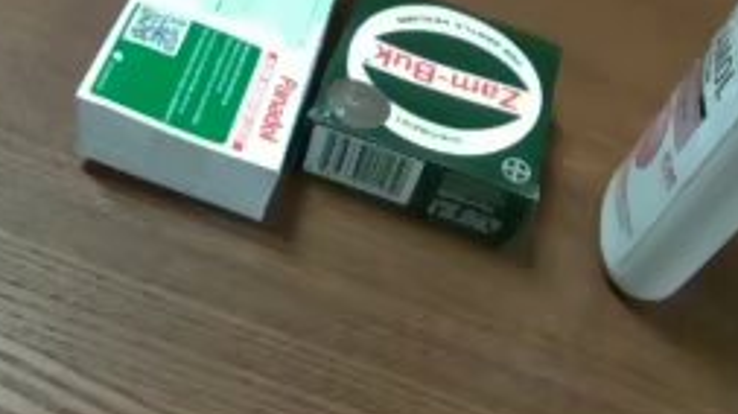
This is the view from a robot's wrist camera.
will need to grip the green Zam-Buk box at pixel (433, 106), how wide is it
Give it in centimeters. 6.4 cm
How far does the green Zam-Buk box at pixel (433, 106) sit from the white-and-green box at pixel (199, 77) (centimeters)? 6.2 cm
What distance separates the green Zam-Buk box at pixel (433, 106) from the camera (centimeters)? 25.7 cm
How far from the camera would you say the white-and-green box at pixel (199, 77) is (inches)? 9.3 in
